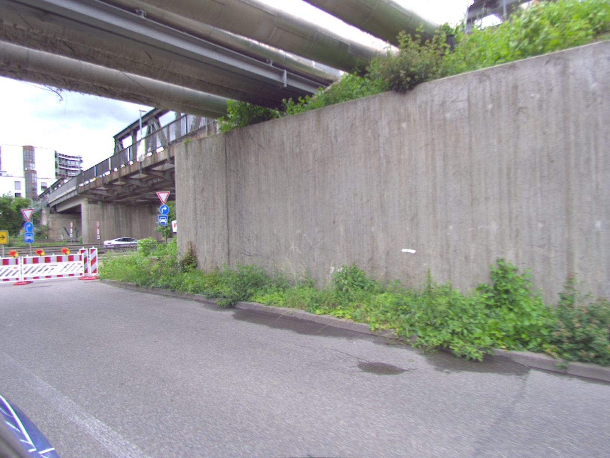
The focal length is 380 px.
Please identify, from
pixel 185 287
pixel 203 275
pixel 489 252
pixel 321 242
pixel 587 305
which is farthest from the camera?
pixel 203 275

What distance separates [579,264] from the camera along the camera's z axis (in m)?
4.88

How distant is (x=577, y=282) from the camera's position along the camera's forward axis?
4.95m

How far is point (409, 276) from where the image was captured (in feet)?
21.6

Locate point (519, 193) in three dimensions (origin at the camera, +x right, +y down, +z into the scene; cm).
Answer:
(308, -50, 536)

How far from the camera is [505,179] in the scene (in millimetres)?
5482

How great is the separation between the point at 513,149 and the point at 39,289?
15.5 meters

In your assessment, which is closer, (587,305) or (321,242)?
(587,305)

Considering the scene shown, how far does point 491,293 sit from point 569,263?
1.09m

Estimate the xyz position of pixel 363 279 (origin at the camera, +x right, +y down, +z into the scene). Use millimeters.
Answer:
(1077, 896, 6928)

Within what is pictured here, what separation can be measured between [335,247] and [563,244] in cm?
392

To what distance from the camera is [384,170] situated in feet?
22.5

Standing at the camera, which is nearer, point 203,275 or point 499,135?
point 499,135

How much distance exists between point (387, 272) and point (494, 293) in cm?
185

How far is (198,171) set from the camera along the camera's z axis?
37.1 feet

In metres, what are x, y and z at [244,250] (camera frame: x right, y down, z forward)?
(-1.53, 0.55, 9.81)

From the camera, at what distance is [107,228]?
43.6 meters

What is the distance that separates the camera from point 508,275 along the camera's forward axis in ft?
17.9

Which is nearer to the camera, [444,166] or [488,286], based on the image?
[488,286]

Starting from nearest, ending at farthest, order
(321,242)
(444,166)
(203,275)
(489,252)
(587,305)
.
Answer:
(587,305)
(489,252)
(444,166)
(321,242)
(203,275)

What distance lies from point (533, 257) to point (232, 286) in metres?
5.95

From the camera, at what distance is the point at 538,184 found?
524cm

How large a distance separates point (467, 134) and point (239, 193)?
5.88m
